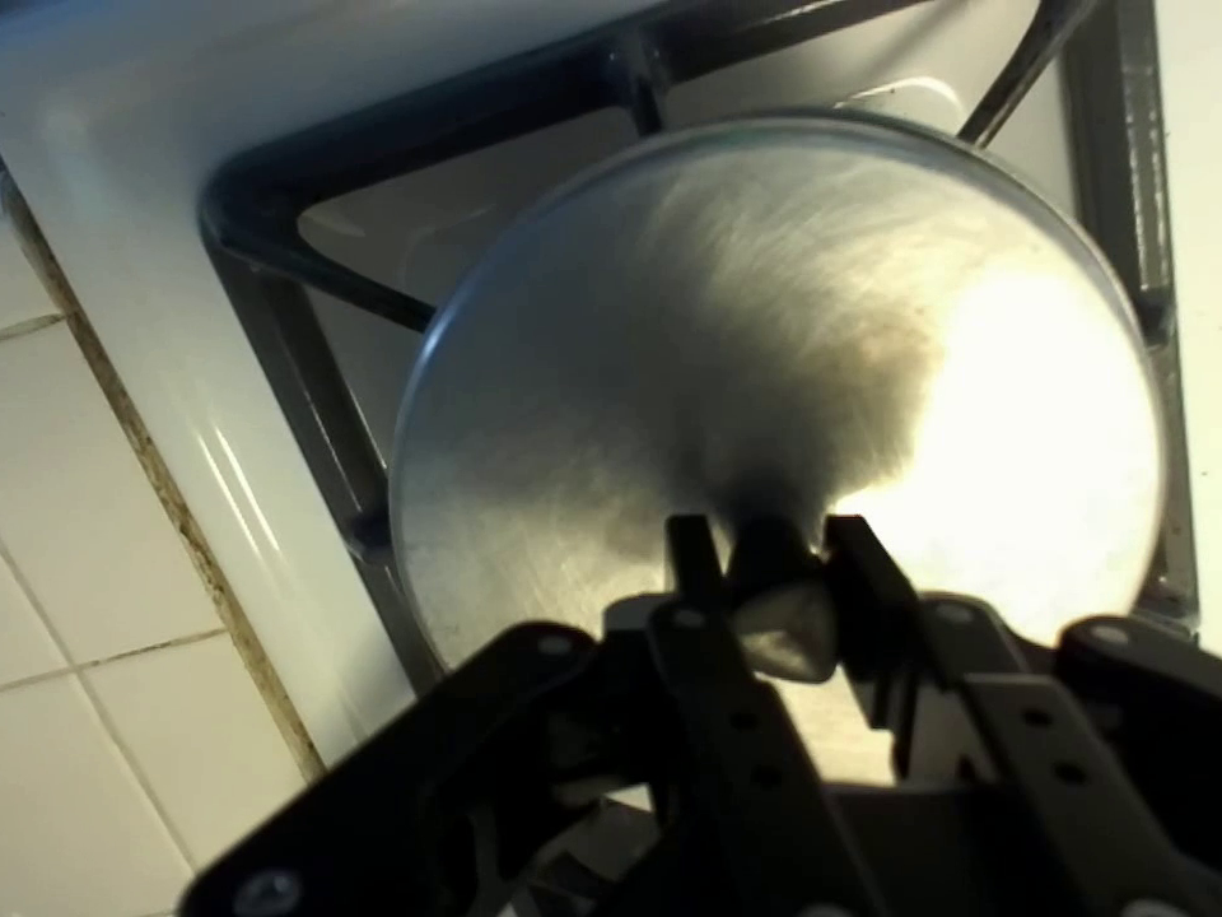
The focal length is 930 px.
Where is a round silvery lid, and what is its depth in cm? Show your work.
Position in the image: (793, 326)
Edge pixels: (405, 399), (1147, 368)
Size in the image = sqrt((1147 - 405)^2 + (399 - 368)^2) = 743 px
Physical size ≈ 14.4 cm
Distance = focal length * physical size / size in the image = 930 * 14.4 / 743 = 18.0 cm
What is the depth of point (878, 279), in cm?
17.1
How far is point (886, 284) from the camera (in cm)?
17.1
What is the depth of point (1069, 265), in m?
0.171
